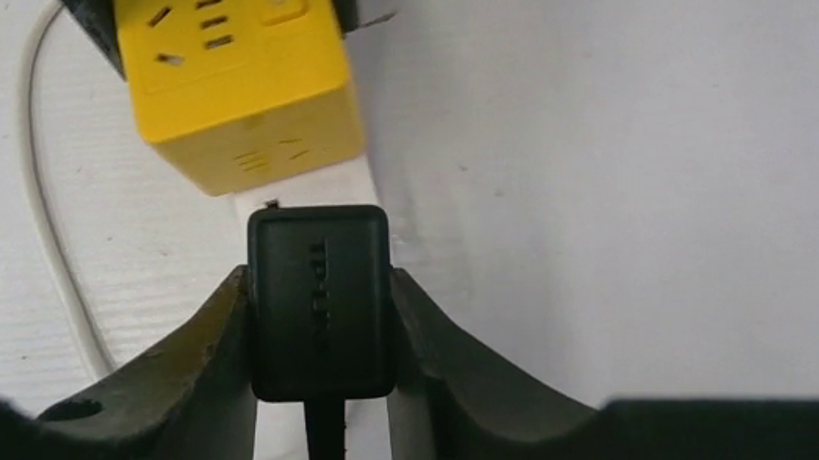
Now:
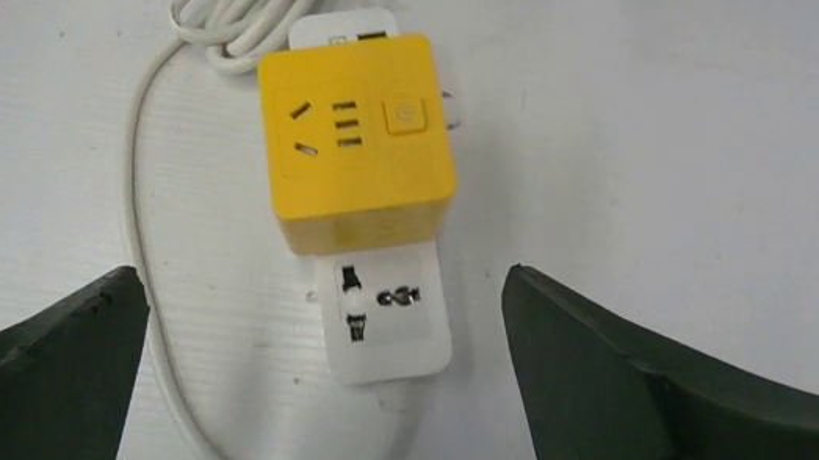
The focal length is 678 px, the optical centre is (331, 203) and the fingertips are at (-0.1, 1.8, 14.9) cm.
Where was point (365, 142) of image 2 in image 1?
[236, 39]
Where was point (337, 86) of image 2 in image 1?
out of view
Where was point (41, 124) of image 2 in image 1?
out of view
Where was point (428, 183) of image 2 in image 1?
[315, 73]
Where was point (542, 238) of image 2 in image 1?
[503, 120]
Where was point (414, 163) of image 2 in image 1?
[295, 52]
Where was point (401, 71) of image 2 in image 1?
out of view
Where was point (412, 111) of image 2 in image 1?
out of view
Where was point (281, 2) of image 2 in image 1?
out of view
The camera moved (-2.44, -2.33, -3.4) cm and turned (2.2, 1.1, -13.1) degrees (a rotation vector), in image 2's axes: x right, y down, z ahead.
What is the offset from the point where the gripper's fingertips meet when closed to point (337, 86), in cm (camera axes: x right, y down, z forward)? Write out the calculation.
Match in image 1: out of view, so can't triangulate
Depth ≈ 21.5 cm
Right of the camera = (x − centre x) × depth ÷ focal length = (337 − 331) × 21.5 ÷ 678 = 0.2 cm
Down from the camera = (y − centre y) × depth ÷ focal length = (86 − 203) × 21.5 ÷ 678 = -3.7 cm
From the fingertips = (right, down, depth) − fingertips = (0.2, -3.7, 21.5) − (-0.1, 1.8, 14.9) = (0.3, -5.5, 6.6) cm
Between the fingers? no
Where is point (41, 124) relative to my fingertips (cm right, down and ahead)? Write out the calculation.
Match in image 1: out of view, so can't triangulate
Depth ≈ 32.6 cm
Right of the camera = (x − centre x) × depth ÷ focal length = (41 − 331) × 32.6 ÷ 678 = -13.9 cm
Down from the camera = (y − centre y) × depth ÷ focal length = (124 − 203) × 32.6 ÷ 678 = -3.8 cm
From the fingertips = (right, down, depth) − fingertips = (-13.9, -3.8, 32.6) − (-0.1, 1.8, 14.9) = (-13.8, -5.6, 17.7) cm
Between the fingers? no
